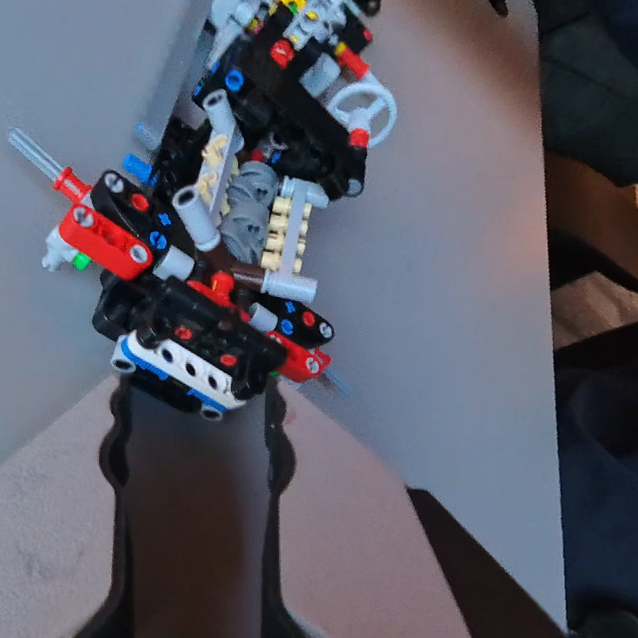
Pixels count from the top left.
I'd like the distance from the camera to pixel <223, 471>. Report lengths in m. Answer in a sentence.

Pixel <223, 471> sits 0.159 m from the camera.

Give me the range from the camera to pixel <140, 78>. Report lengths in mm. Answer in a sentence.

Looking through the camera, pixel <140, 78> is about 204 mm away.

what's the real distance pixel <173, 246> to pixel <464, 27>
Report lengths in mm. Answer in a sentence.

A string stretched from pixel <173, 246> to pixel <464, 27> would measure 378 mm.

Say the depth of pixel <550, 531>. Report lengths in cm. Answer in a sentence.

The camera is separated from pixel <550, 531> by 27.9 cm.

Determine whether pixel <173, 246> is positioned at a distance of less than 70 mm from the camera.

No.

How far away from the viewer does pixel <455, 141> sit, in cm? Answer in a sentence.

From the lens, pixel <455, 141> is about 37.2 cm away.

